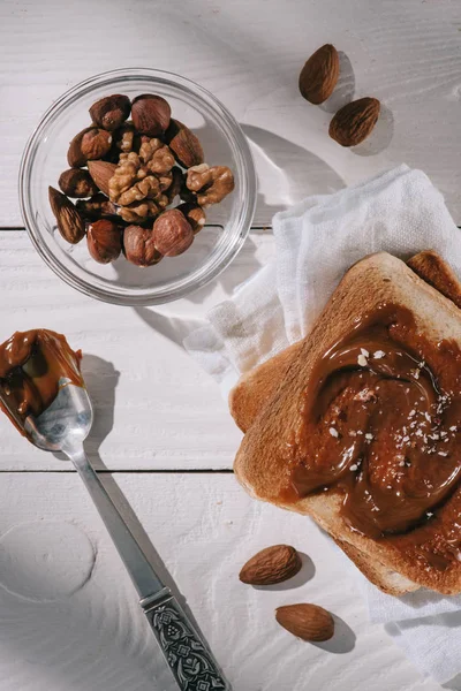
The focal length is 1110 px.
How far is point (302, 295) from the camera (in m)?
0.426
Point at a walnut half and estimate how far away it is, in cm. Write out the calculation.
Pixel: (210, 183)
Edges: (186, 181), (233, 184)
Size in pixels = sqrt((233 - 186)**2 + (184 - 181)**2) = 47 px
Actual size ~ 1.8 cm
Distance from the camera = focal length * actual size / size in pixels = 1110 * 1.8 / 47 = 42.5 cm
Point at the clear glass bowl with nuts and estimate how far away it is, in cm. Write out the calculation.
Pixel: (137, 187)
Edges: (61, 97), (213, 276)
Size in pixels = sqrt((213 - 61)**2 + (276 - 97)**2) = 235 px
Actual size ~ 9.0 cm
Distance from the camera = focal length * actual size / size in pixels = 1110 * 9.0 / 235 = 42.5 cm
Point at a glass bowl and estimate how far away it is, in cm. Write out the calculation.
Pixel: (121, 271)
Edges: (27, 146), (246, 234)
Size in pixels = sqrt((246 - 27)**2 + (234 - 146)**2) = 236 px
Actual size ~ 9.3 cm
Distance from the camera = focal length * actual size / size in pixels = 1110 * 9.3 / 236 = 43.7 cm
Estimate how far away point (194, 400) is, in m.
0.453
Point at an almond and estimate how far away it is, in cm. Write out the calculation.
Pixel: (271, 566)
Edges: (239, 577), (300, 556)
Size in pixels = sqrt((300 - 239)**2 + (577 - 556)**2) = 65 px
Actual size ~ 2.6 cm
Distance from the camera = focal length * actual size / size in pixels = 1110 * 2.6 / 65 = 44.4 cm
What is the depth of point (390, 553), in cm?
40.9
